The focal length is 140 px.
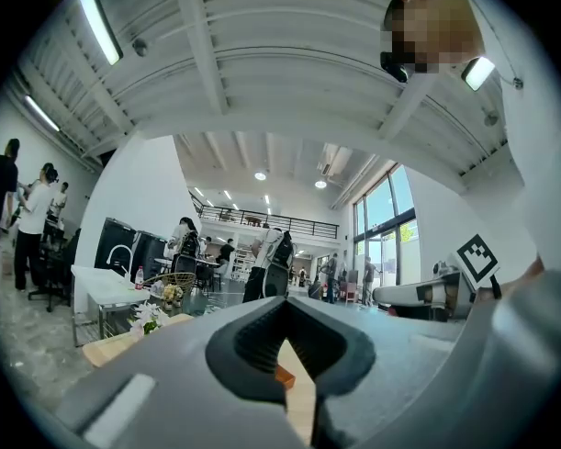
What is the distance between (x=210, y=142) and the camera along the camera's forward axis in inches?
221.58

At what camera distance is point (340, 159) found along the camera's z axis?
461.4 centimetres

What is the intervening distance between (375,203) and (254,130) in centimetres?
496.2

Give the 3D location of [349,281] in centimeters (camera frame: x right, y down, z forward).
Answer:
(275.2, 227.8, 495.9)

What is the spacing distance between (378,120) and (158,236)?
3.998 metres

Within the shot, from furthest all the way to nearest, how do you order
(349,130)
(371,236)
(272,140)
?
(272,140) → (371,236) → (349,130)

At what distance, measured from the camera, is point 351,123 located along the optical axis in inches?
49.40

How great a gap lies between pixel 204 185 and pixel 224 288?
579.1 centimetres

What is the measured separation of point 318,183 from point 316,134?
15.754 ft

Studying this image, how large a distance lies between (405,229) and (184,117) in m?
5.094

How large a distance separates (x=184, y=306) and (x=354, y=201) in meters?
6.912

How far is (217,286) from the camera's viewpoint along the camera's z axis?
3.800 m

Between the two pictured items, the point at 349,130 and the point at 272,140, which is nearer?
the point at 349,130

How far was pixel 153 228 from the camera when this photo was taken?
2.431 m

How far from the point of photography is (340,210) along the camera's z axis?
22.203 ft

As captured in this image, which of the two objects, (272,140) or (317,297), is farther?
(272,140)

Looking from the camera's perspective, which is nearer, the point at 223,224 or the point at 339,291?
the point at 339,291

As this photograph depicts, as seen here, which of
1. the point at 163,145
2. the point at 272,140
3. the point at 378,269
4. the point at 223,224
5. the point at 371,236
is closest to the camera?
the point at 163,145

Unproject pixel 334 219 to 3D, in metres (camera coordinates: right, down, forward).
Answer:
(2.723, -0.238, 6.695)

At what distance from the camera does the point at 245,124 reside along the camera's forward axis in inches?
51.39

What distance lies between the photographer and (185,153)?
6.292 meters

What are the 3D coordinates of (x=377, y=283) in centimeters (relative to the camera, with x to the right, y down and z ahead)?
(312.1, 188.1, 369.3)

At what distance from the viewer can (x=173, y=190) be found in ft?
10.082
